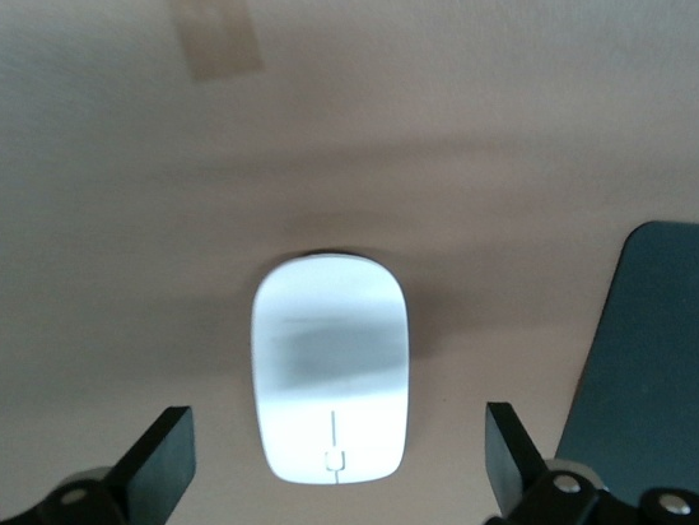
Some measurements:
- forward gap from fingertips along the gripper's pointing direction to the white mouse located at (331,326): 2.4 cm
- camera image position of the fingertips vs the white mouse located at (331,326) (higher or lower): lower
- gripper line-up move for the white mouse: left: 0.5 cm, up: 2.3 cm
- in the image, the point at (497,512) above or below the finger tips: below
